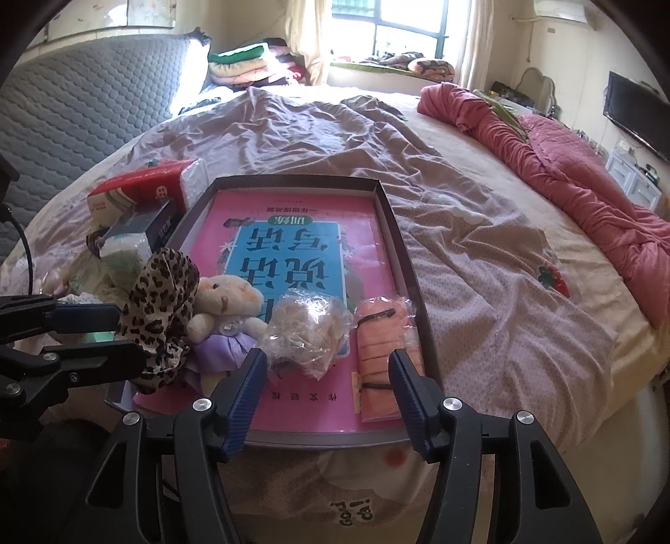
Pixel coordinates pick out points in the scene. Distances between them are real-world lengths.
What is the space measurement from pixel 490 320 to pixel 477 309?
0.017 meters

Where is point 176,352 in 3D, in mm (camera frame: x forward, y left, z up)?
(134, 93, -40)

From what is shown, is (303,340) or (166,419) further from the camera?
(303,340)

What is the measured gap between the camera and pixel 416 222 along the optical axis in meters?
0.310

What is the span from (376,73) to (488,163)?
2474 mm

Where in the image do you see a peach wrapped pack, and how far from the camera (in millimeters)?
(381,347), 171 millimeters

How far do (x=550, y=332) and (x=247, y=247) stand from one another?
0.337 metres

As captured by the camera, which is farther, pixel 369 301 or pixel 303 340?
pixel 369 301

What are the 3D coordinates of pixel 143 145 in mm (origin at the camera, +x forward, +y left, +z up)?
(498, 522, 394)

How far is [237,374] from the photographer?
0.302ft

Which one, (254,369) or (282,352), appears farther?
(282,352)

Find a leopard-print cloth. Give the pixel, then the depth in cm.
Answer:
[161,293], 12.8 cm

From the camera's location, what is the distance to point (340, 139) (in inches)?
21.14

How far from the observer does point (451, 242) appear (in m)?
0.286

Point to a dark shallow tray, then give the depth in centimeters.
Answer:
[293, 180], 31.8 centimeters

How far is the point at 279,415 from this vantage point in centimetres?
15.4

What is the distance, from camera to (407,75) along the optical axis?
2.035 meters

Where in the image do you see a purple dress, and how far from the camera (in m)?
(220, 351), 0.147 m

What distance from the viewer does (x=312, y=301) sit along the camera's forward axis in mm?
168

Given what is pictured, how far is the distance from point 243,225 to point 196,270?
13.6 cm

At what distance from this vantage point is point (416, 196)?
35.7 cm
